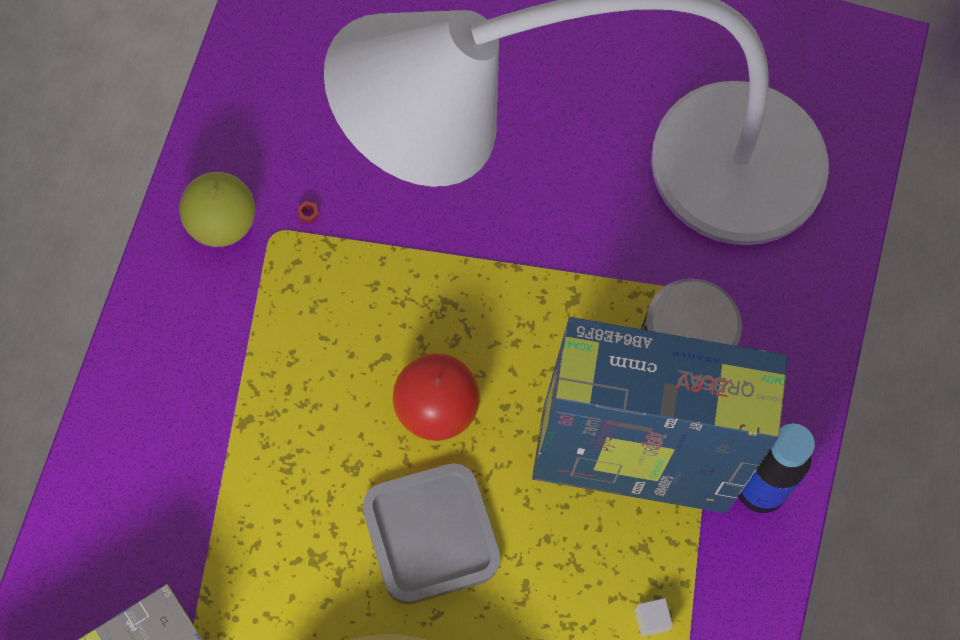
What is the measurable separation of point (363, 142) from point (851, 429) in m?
1.205

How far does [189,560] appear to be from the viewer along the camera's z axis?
1.463 meters

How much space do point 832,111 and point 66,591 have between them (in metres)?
0.763

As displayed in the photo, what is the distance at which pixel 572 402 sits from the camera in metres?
1.310

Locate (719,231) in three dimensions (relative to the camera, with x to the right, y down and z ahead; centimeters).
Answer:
(20.1, -7.4, 157.1)

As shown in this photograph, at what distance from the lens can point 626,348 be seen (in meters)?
1.324

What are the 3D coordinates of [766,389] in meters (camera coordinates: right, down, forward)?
(0.202, 0.049, 1.320)

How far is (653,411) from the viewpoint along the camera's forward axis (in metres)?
1.309

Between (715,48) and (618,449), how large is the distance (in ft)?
1.436

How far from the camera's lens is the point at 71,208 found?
94.59 inches

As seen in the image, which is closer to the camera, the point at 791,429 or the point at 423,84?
the point at 423,84

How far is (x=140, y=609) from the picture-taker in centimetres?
136.0

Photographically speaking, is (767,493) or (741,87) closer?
(767,493)

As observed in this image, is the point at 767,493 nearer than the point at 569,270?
Yes

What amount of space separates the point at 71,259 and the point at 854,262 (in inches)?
45.32

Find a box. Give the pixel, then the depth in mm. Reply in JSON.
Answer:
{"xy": [658, 415], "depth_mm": 1308}

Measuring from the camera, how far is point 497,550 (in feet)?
4.810

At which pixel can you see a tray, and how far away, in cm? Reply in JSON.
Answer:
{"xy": [431, 533], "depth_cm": 147.7}

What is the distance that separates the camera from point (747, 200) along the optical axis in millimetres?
1581
